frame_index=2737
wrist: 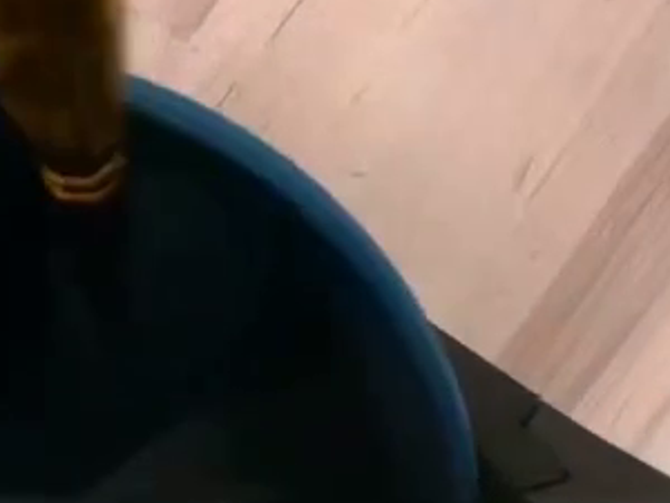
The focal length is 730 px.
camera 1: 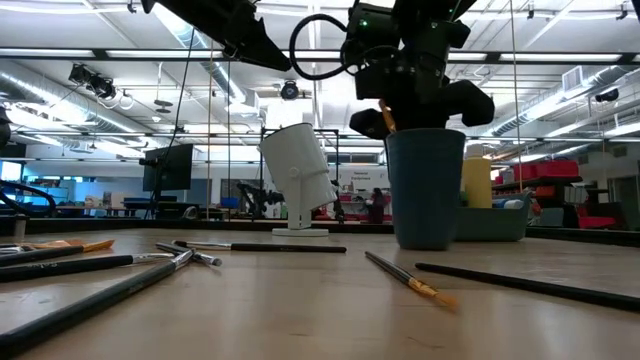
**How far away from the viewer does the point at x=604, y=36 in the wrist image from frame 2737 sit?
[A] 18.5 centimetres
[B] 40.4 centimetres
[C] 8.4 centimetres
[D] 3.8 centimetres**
[A] 18.5 centimetres

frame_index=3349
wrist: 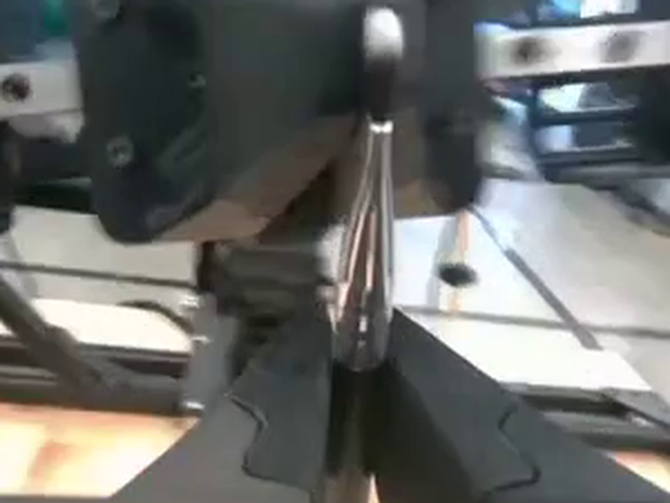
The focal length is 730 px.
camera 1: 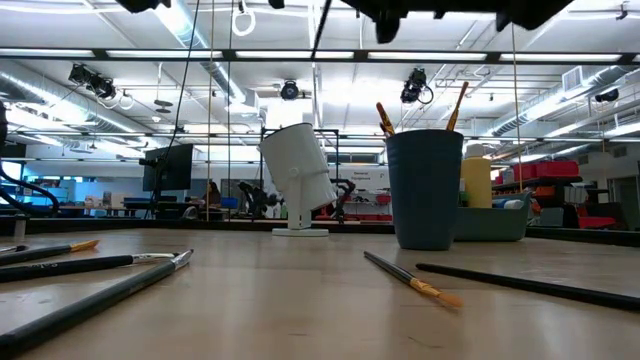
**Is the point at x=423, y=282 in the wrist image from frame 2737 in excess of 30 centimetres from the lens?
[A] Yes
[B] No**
[B] No

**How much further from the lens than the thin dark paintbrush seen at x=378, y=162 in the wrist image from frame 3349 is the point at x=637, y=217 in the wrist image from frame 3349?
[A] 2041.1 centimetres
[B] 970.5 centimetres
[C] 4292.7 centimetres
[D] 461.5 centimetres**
[D] 461.5 centimetres

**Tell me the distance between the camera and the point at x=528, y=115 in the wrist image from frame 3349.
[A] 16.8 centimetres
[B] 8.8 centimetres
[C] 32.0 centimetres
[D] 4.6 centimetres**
[A] 16.8 centimetres

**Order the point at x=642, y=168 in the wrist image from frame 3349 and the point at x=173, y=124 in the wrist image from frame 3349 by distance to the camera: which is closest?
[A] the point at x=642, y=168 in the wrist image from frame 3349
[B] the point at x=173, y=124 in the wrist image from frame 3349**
[B] the point at x=173, y=124 in the wrist image from frame 3349

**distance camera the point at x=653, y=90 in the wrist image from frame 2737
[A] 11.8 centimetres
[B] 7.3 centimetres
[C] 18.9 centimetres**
[C] 18.9 centimetres

